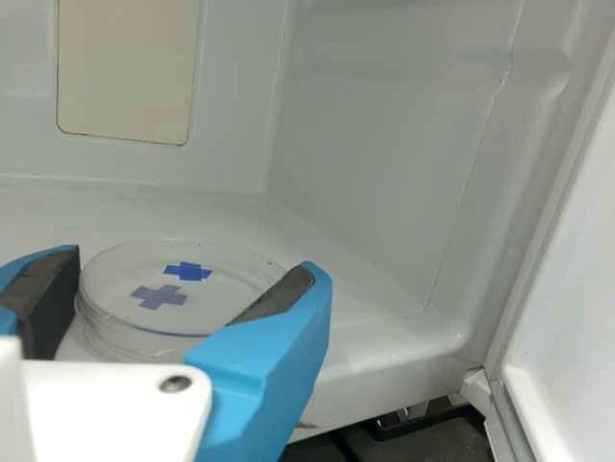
Estimate the camera's range to the spot at pixel (x=236, y=228). (Unit: cm) Answer in JSON.
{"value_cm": 34.2}
Looking at this photo, what's the depth of the spot at pixel (x=495, y=249) in cm? Answer in JSON.
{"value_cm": 21.6}
How far is the spot at pixel (x=361, y=220) from where the picture was taken in cm? Answer in JSON.
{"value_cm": 30.6}
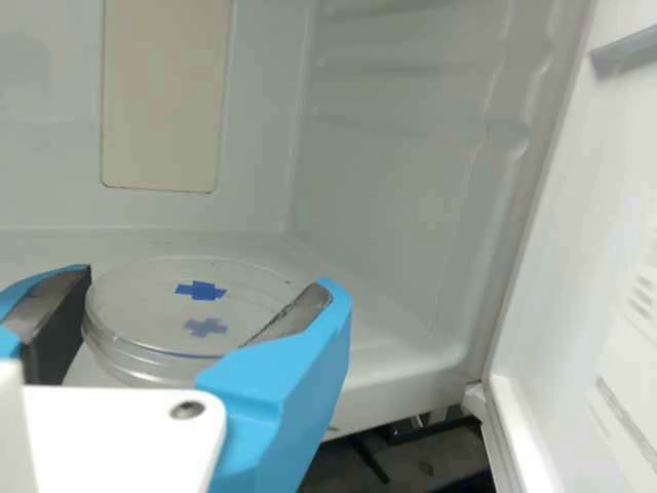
Estimate the camera's range to the incubator floor @ (x=386, y=354). (Unit: cm) Answer in JSON.
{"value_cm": 28.0}
Looking at this photo, what's the depth of the spot at pixel (x=155, y=211) in cm? Answer in JSON.
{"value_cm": 44.0}
How far is the spot at pixel (x=89, y=88) from where the picture was taken in cm? Answer in JSON.
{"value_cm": 38.7}
